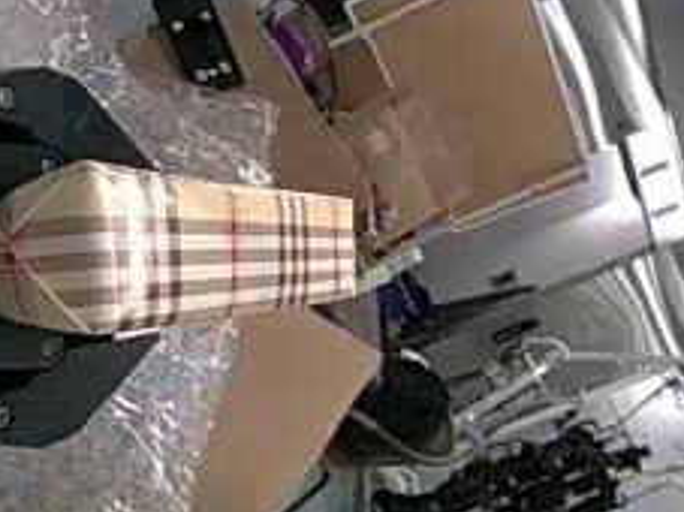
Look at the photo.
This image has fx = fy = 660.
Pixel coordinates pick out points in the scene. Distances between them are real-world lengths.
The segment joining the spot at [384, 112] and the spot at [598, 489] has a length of 206 centimeters.
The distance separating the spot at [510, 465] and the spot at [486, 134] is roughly 170 centimeters.
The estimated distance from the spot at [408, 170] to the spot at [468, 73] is 170 centimeters.
